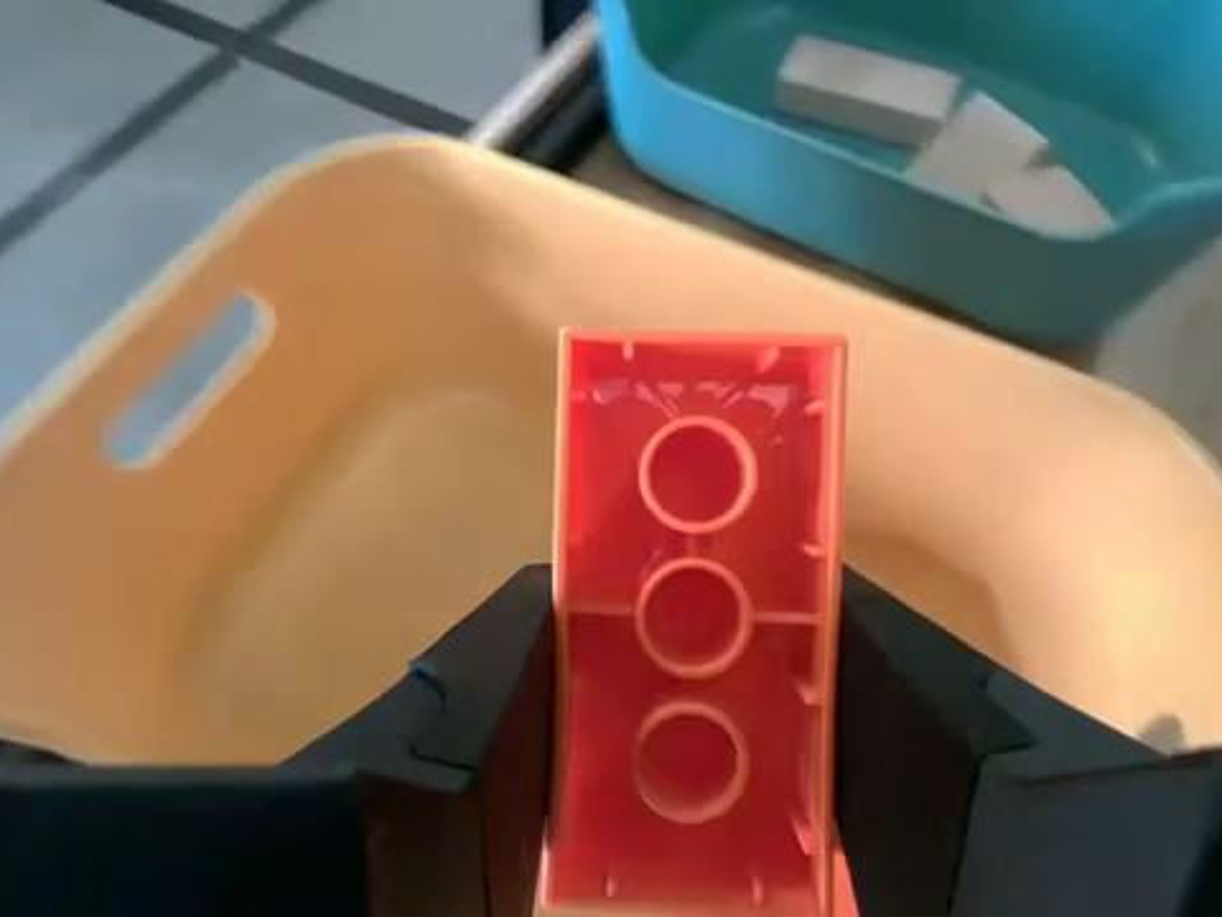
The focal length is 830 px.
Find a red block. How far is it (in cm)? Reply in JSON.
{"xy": [698, 441], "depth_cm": 8.8}
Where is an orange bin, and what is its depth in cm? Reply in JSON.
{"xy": [169, 607], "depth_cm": 19.0}
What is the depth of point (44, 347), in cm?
116.3
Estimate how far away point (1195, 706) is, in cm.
13.1
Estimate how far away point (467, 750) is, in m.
0.062
